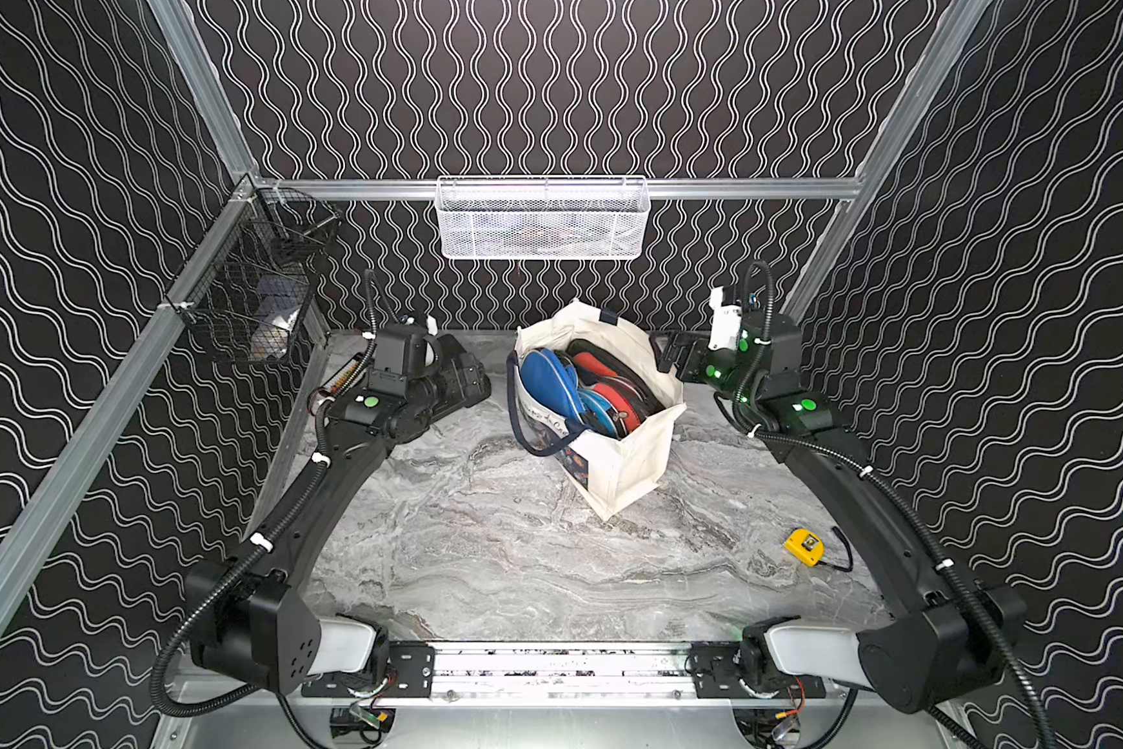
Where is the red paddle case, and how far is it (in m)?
(629, 393), 0.883 m
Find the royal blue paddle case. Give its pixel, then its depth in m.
(546, 372), 0.859 m
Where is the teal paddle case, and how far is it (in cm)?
(599, 417), 84.8 cm
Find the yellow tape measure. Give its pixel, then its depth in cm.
(801, 546), 85.3 cm
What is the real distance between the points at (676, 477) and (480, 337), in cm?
58.1
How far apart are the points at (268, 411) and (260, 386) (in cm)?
5.9
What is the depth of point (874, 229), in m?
0.94
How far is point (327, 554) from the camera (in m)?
0.88
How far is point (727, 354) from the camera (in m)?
0.66
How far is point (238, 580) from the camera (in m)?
0.42
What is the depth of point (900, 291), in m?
0.86
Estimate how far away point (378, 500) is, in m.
0.95
